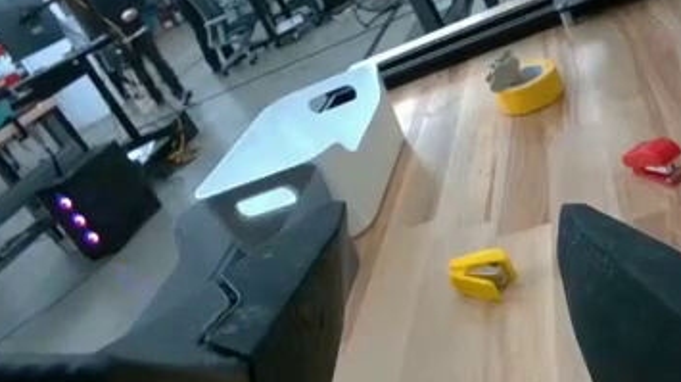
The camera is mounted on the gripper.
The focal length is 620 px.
Operator: Estimate the distance between the fingertips and the small red stapler located at 653,158.
A. 189 millimetres
B. 64 millimetres
C. 325 millimetres
D. 109 millimetres
Robot: C
